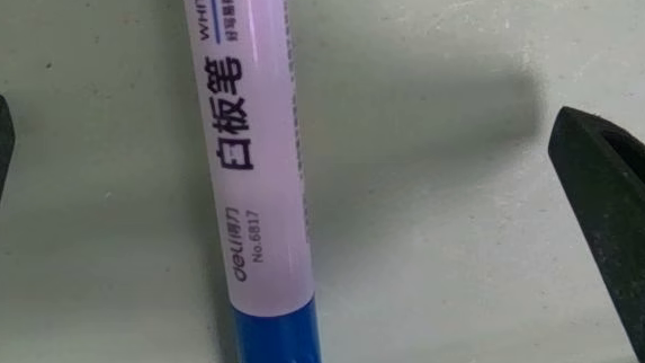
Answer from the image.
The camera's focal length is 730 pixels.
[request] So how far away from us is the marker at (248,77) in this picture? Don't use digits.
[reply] Eleven centimetres
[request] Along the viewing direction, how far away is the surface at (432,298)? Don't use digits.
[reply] Fifteen centimetres
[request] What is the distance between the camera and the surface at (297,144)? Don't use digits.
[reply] Twelve centimetres
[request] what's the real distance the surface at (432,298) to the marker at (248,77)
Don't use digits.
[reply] Seven centimetres
